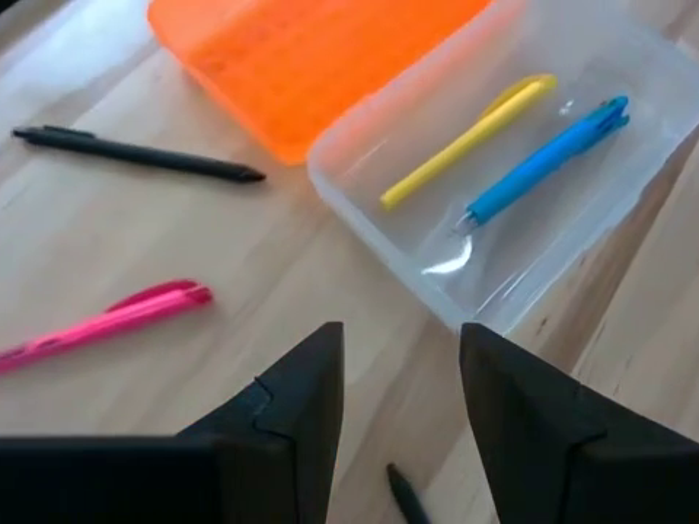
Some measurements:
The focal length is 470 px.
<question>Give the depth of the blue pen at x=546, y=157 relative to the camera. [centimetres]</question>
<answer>Approximately 27.1 centimetres.</answer>
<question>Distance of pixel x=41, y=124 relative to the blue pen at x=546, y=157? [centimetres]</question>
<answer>Approximately 29.6 centimetres.</answer>
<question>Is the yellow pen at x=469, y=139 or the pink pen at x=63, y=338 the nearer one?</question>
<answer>The pink pen.</answer>
